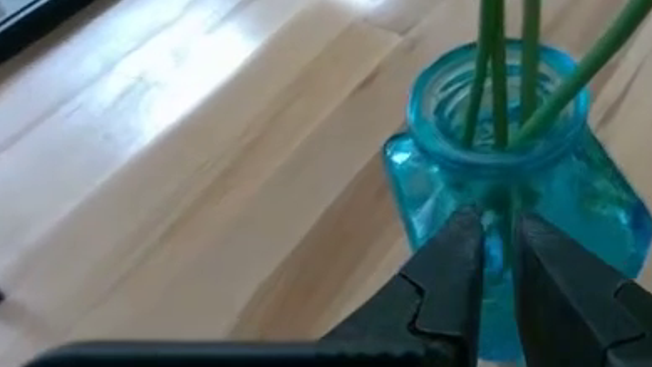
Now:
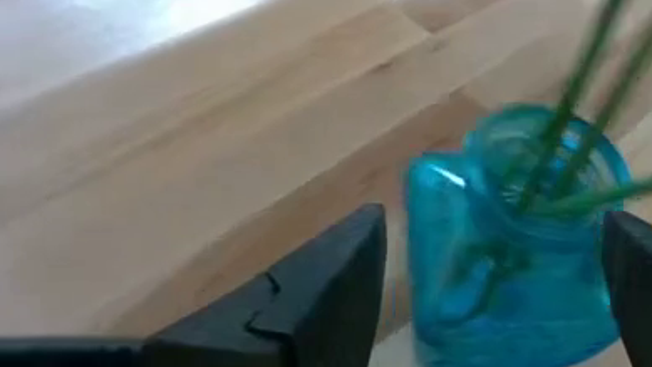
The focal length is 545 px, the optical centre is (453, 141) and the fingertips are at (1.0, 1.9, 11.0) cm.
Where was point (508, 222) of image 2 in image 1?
[492, 163]
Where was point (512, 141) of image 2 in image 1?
[459, 89]
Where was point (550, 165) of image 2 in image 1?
[507, 95]
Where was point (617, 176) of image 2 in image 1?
[566, 71]
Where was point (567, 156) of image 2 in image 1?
[514, 77]
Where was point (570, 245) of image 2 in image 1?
[556, 153]
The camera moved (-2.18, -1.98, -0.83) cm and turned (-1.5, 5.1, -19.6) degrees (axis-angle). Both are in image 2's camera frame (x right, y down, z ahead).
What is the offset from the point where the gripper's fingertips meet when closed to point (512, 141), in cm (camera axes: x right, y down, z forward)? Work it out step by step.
Match in image 1: (459, 89)
Lens distortion: small
Without the rotation = (459, 89) rotated by (1.5, -5.1, 19.6) degrees = (431, 72)
Disparity in x = 431 - 512 = -81 px
Pixels from centre = 431 - 453 = -22 px
Depth = (focal length * move right - pixels from centre * move ahead) / disparity = (545 * (-2.18) - (-22) * (-0.83)) / (-81) = (-1188.1 - 18.26) / (-81) = -1206.36 / (-81) = 14.9 cm
Right of the camera = (x - centre x) * depth / focal length = (512 - 453) * 14.9 / 545 = 1.6 cm
Down from the camera = (y - centre y) * depth / focal length = (141 - 141) * 14.9 / 545 = 0.0 cm
From the fingertips = (right, down, depth) - fingertips = (1.6, 0.0, 14.9) - (1.0, 1.9, 11.0) = (0.6, -1.9, 3.9) cm
Between the fingers? no
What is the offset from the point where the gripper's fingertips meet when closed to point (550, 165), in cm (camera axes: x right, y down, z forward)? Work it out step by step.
Match in image 1: (507, 95)
Lens distortion: small
Without the rotation = (507, 95) rotated by (1.5, -5.1, 19.6) degrees = (474, 94)
Disparity in x = 474 - 550 = -76 px
Pixels from centre = 474 - 453 = 21 px
Depth = (focal length * move right - pixels from centre * move ahead) / disparity = (545 * (-2.18) - 21 * (-0.83)) / (-76) = (-1188.1 - (-17.43)) / (-76) = -1170.67 / (-76) = 15.4 cm
Right of the camera = (x - centre x) * depth / focal length = (550 - 453) * 15.4 / 545 = 2.7 cm
Down from the camera = (y - centre y) * depth / focal length = (165 - 141) * 15.4 / 545 = 0.7 cm
From the fingertips = (right, down, depth) - fingertips = (2.7, 0.7, 15.4) - (1.0, 1.9, 11.0) = (1.7, -1.2, 4.4) cm
Between the fingers? no
